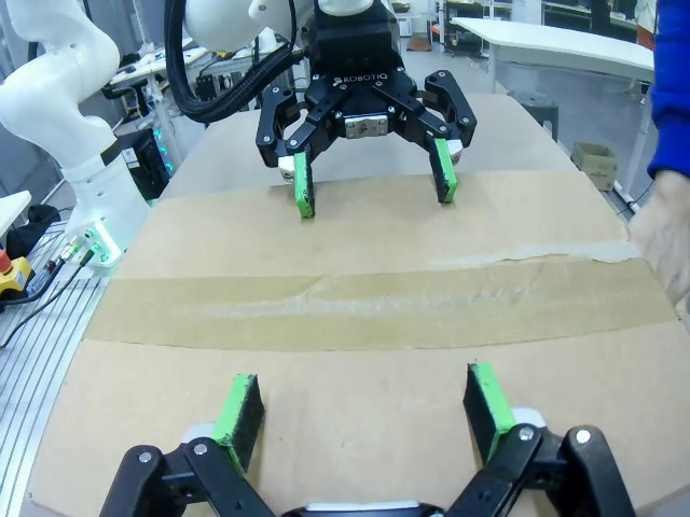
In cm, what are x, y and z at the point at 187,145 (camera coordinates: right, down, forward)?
(-98.4, -72.8, 214.1)

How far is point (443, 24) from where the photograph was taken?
3942 millimetres

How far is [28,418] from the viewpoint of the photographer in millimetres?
398

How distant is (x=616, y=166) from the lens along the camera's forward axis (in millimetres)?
1726

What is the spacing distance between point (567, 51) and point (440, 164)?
1274mm

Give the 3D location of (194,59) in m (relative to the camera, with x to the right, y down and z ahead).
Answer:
(-0.807, -1.072, 1.719)

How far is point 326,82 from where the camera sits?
28.6 centimetres

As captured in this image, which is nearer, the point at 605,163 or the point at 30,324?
the point at 30,324

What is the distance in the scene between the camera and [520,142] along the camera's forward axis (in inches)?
20.37

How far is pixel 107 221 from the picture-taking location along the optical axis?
23.16 inches

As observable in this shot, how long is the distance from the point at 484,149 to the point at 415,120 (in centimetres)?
27.4

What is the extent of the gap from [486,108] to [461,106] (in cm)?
41.4

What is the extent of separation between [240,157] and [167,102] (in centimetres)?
182.4

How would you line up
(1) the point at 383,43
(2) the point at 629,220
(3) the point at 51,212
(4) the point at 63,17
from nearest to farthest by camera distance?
1. (1) the point at 383,43
2. (4) the point at 63,17
3. (3) the point at 51,212
4. (2) the point at 629,220

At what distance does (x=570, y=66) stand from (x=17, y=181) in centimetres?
381.6

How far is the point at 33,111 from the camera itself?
0.393 m

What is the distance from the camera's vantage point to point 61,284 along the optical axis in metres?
0.597

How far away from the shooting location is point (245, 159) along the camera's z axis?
561 millimetres

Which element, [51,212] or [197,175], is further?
[51,212]

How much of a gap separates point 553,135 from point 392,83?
2000mm

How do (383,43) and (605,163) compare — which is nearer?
(383,43)

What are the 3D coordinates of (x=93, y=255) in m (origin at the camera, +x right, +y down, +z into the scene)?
(-0.465, -0.020, 0.602)

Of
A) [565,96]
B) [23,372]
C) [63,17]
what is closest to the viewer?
[63,17]
